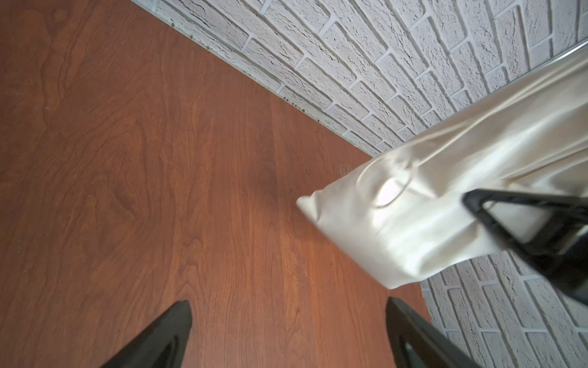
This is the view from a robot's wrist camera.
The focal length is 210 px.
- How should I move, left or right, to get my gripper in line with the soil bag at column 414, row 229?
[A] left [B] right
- [B] right
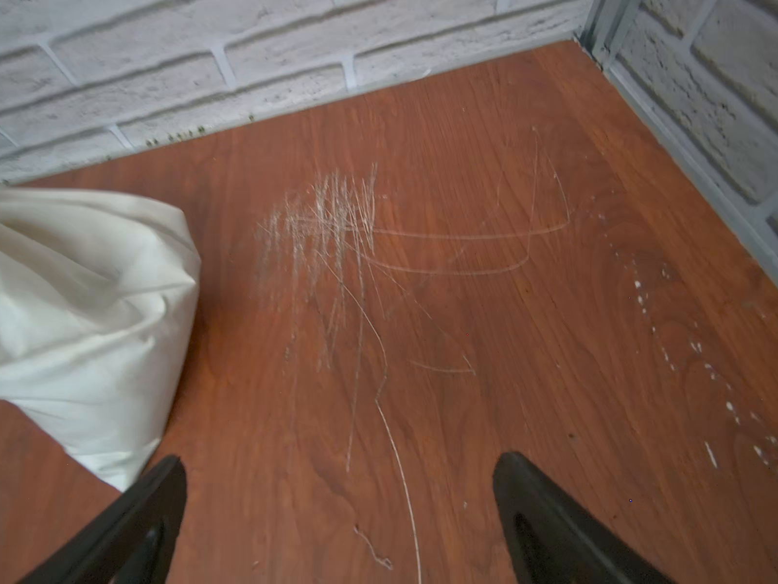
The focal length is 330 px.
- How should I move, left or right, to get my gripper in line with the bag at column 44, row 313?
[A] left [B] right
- [A] left
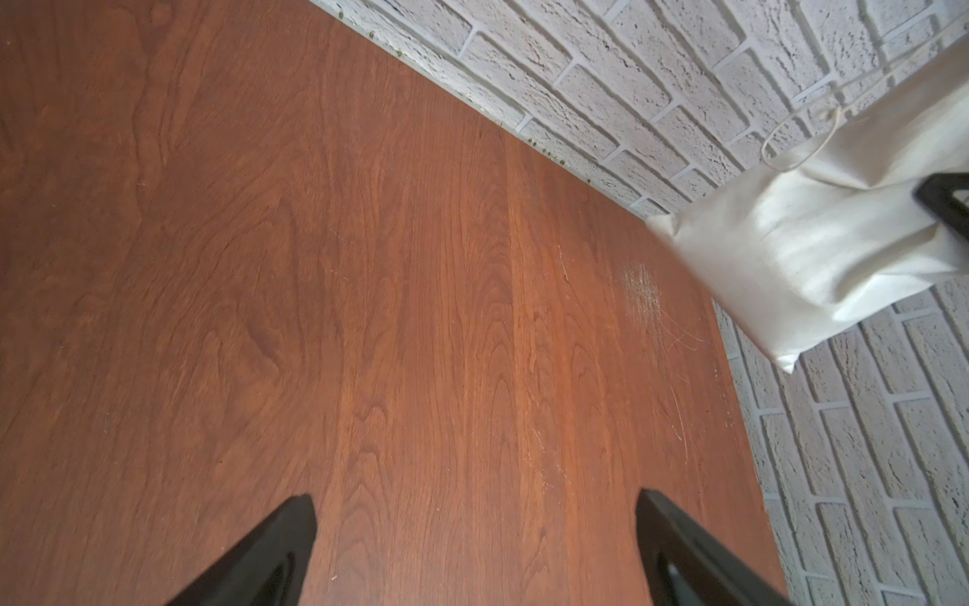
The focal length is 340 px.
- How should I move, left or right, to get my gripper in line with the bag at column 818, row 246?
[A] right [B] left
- [A] right
